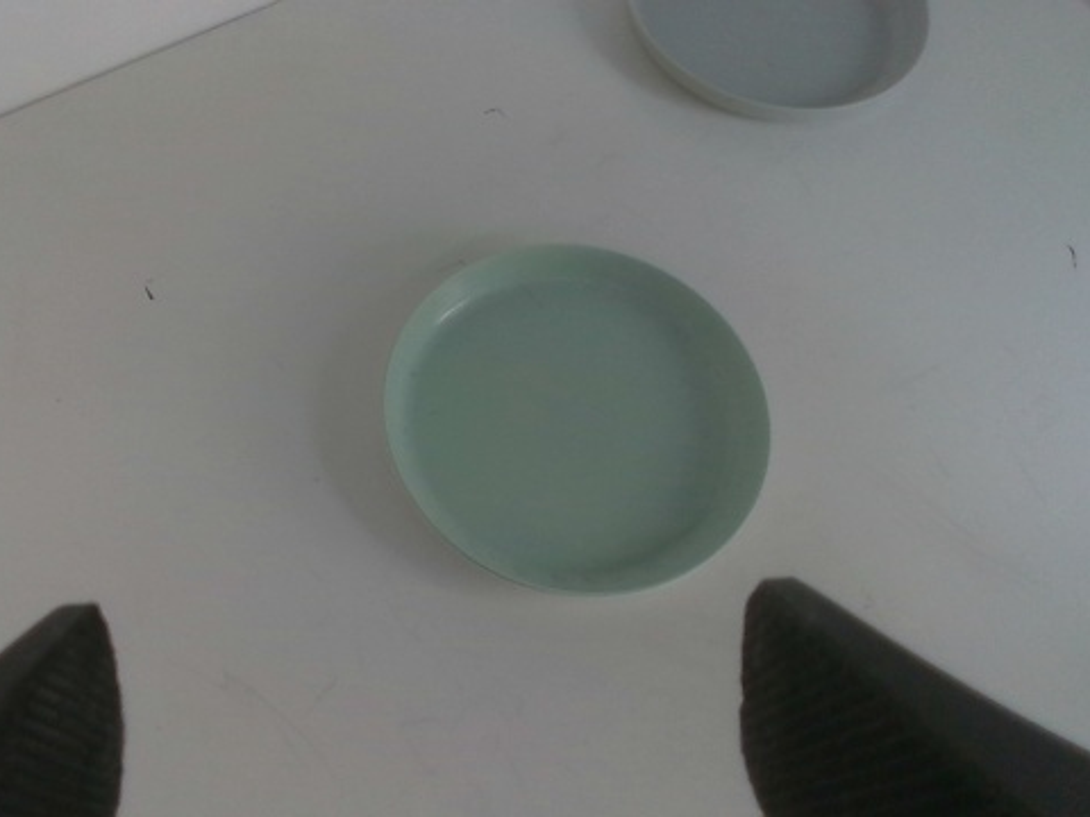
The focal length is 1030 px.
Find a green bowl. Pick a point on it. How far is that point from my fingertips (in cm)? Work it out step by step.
Where the fingertips would meet: at (447, 660), depth ≈ 11.9 cm
Green bowl: at (577, 405), depth ≈ 53.0 cm
Forward = object depth − fingertip depth = 53.0 − 11.9 = 41.1 cm
Right of the fingertips ≈ 8.0 cm
Down from the fingertips ≈ -3.3 cm
Total distance = √(forward² + right² + down²) = √(41.1² + 8.0² + (-3.3)²) = 42.0 cm
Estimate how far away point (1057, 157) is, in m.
0.623
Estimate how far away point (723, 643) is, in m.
0.473
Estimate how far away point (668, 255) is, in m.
0.580
